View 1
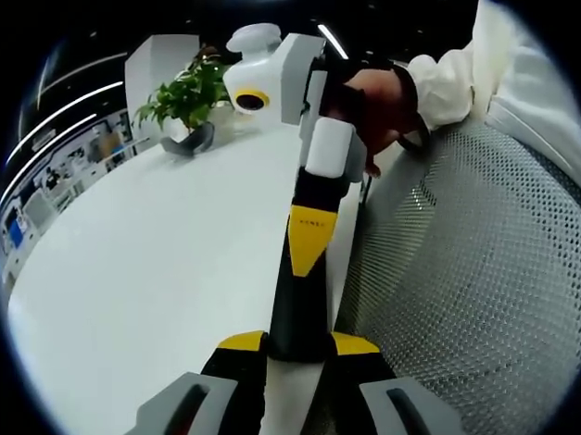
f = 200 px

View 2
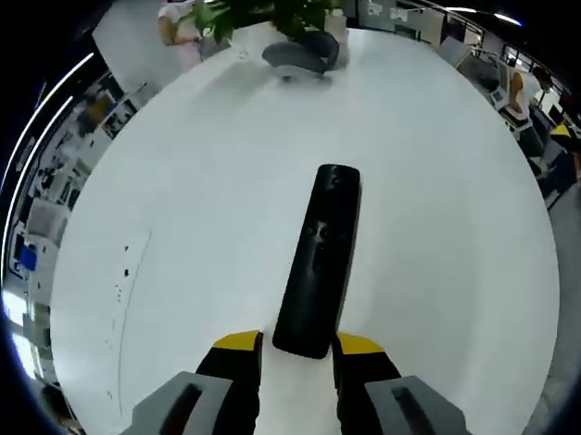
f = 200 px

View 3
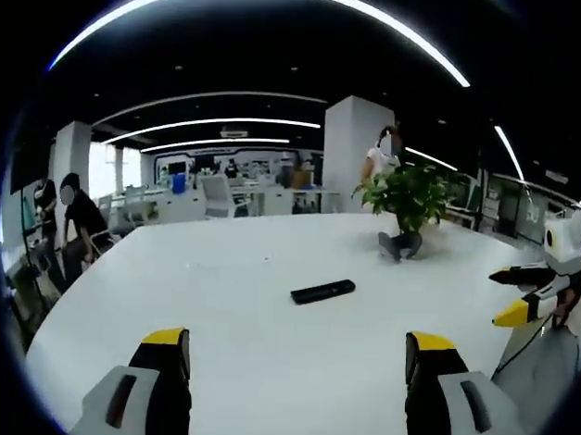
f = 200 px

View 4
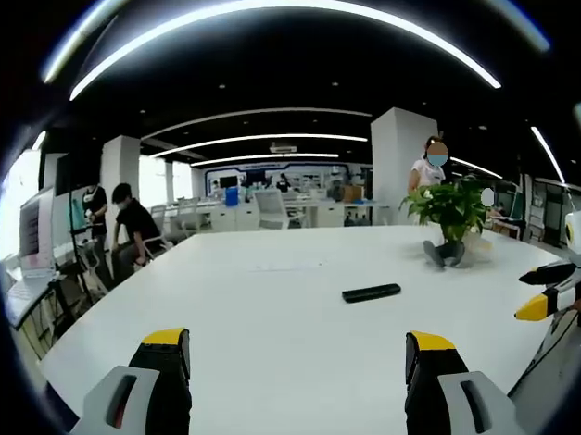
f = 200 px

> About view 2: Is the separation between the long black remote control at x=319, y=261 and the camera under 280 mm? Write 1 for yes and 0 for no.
1
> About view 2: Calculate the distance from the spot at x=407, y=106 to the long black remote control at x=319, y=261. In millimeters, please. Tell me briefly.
Around 270 mm.
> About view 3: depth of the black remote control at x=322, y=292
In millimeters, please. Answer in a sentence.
The camera is 388 mm from the black remote control at x=322, y=292.
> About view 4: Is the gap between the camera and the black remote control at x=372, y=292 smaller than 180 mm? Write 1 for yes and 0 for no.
0
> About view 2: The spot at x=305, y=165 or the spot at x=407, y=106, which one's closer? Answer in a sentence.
The spot at x=305, y=165 is nearer.
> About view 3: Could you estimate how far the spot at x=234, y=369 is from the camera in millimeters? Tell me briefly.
203 mm.
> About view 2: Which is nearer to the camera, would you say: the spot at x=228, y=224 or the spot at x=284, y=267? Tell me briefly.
the spot at x=284, y=267
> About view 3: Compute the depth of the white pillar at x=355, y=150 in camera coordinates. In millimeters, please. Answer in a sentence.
It's about 2833 mm away.
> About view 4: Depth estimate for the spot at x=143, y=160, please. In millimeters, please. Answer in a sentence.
It's about 3662 mm away.
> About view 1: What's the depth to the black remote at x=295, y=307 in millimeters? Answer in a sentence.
The camera is 118 mm from the black remote at x=295, y=307.
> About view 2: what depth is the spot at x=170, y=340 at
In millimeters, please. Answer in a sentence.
It's about 128 mm away.
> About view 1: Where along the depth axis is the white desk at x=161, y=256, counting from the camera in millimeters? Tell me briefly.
About 183 mm.
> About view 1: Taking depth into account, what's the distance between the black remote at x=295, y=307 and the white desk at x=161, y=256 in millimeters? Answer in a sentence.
It's about 164 mm.
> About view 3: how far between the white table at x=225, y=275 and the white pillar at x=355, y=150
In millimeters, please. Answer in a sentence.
My estimate is 2907 mm.
